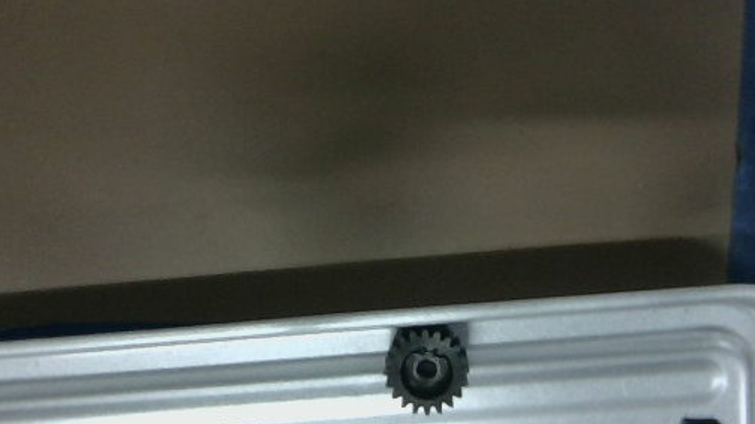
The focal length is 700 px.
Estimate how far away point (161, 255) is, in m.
0.188
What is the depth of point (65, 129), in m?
0.183
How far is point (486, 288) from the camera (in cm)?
18.8
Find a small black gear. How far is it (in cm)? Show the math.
Position in the image: (427, 364)
Opposite edges: (426, 327), (426, 414)
Size in the image = 414 - 327 = 87 px
Physical size ≈ 2.2 cm
Distance from the camera = focal length · physical size / size in the image = 700 · 2.2 / 87 = 17.7 cm
